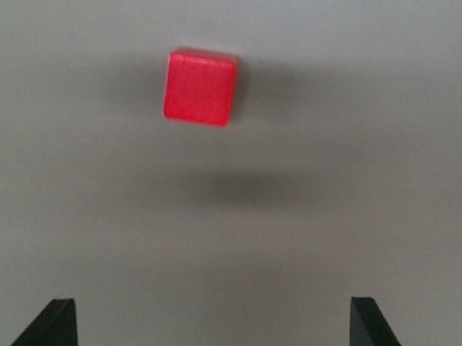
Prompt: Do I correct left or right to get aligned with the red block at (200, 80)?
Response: Left

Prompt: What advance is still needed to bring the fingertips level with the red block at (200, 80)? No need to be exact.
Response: 18 centimetres

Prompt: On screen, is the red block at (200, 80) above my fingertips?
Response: Yes

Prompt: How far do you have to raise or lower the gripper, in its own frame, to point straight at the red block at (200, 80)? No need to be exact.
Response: 8 centimetres up

